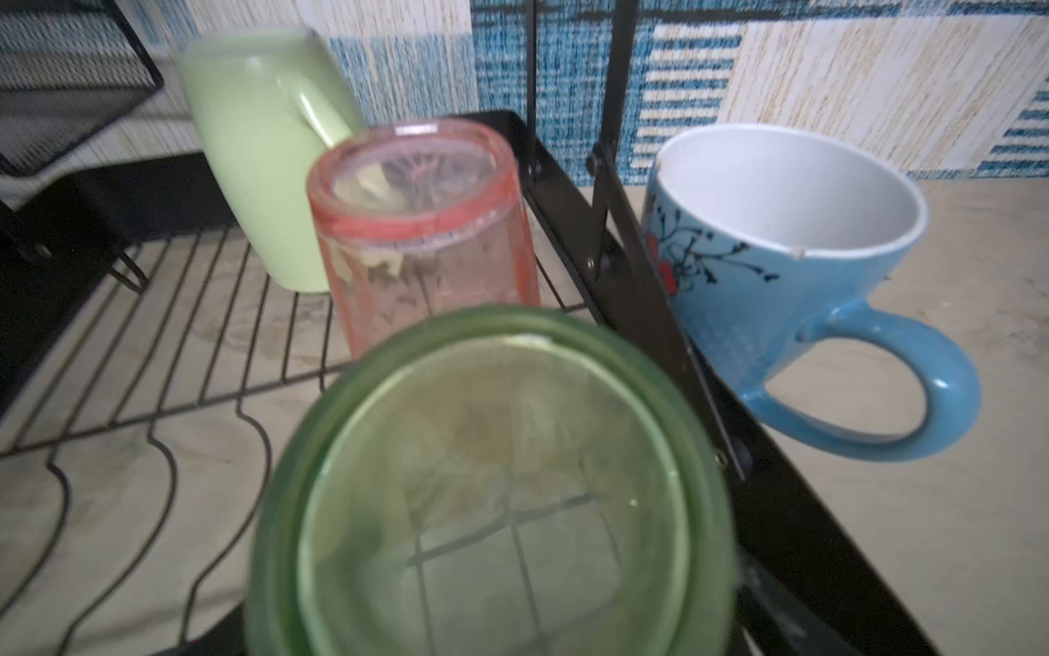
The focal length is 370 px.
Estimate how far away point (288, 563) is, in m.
0.062
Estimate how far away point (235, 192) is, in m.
0.175
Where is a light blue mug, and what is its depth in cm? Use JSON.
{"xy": [781, 220], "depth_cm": 16.1}
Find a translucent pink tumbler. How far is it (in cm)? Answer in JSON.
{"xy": [402, 251], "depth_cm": 10.1}
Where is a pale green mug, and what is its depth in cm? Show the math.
Location: (275, 107)
Edge pixels: (219, 183), (365, 121)
Size in the image = √((365 − 219)² + (183 − 121)²) = 159 px
Actual size ≈ 7.3 cm
Distance = focal length × actual size ÷ size in the image = 370 × 7.3 ÷ 159 = 17.0 cm
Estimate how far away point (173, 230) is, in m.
0.249
